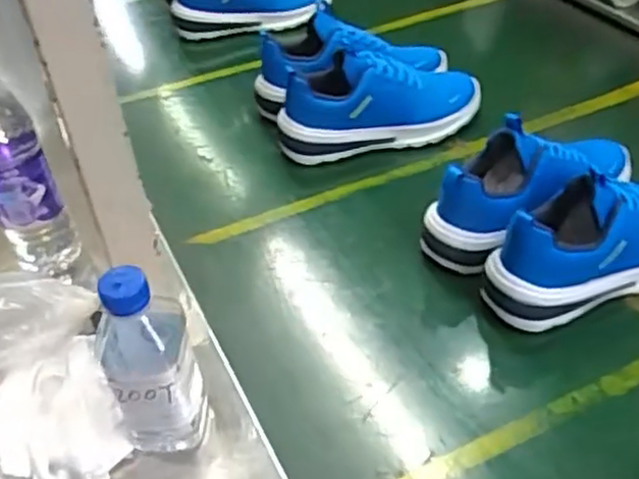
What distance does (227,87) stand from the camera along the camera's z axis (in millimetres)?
1061

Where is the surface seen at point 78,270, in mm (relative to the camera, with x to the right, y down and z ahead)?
(-241, 31, 713)

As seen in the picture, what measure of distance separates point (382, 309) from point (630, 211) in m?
0.23

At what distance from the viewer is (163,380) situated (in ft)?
1.59

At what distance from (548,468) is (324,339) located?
215 millimetres

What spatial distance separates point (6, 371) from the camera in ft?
1.85

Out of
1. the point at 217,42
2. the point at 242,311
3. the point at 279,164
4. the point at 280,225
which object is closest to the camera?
the point at 242,311

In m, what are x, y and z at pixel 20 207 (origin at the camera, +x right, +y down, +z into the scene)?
(-0.270, -0.029, 0.644)

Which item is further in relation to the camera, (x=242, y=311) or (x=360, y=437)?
(x=242, y=311)

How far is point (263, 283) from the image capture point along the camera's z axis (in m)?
0.70

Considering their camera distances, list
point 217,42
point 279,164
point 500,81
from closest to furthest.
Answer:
point 279,164
point 217,42
point 500,81

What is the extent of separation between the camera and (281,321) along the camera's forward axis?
26.31 inches

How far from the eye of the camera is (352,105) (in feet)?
2.69

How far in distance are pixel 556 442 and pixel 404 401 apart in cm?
12.5

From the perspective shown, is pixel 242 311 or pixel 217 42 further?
pixel 217 42

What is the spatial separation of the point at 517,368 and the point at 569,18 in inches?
28.97

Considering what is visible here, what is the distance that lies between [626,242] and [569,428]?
0.17 meters

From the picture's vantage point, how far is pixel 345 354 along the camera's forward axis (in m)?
0.64

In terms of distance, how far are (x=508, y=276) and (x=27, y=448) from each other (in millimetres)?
415

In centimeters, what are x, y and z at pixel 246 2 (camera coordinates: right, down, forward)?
(-11.2, -36.1, 108.6)

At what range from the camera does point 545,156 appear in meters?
0.69

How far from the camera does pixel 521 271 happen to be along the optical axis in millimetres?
624

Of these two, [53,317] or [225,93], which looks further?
[225,93]
